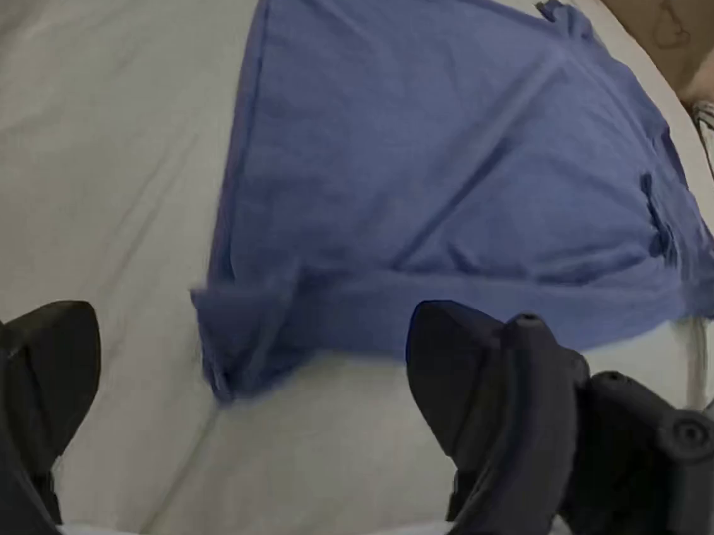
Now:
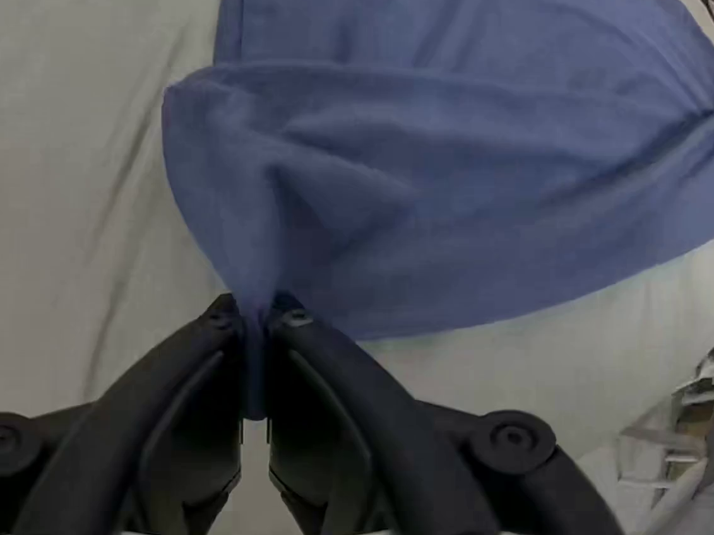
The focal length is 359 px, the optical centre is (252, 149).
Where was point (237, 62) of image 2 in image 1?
[242, 165]
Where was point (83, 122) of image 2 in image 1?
[101, 192]
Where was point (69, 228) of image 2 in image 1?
[77, 284]
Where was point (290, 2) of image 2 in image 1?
[297, 114]
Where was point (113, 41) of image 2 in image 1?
[136, 121]
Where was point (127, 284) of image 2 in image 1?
[122, 342]
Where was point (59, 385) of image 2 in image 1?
hidden
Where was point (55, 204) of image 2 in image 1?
[67, 260]
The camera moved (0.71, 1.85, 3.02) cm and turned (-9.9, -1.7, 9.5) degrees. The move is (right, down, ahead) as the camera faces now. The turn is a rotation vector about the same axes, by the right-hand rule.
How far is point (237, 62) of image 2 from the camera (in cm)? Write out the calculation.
Match in image 1: (242, 165)
Lens distortion: small
Corrected for the turn = (242, 165) rotated by (9.9, 1.7, -9.5) degrees = (250, 104)
Shift in y = 104 - 62 = 42 px
Pixels from centre = 104 - 149 = -45 px
Depth = (focal length * move down - pixels from centre * move ahead) / shift = (359 * 1.85 - (-45) * 3.02) / 42 = (664.15 - (-135.9)) / 42 = 800.05 / 42 = 19.0 cm
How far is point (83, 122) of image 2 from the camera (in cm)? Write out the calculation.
Match in image 1: (101, 192)
Lens distortion: too large to triangulate
Depth ~ 17.2 cm
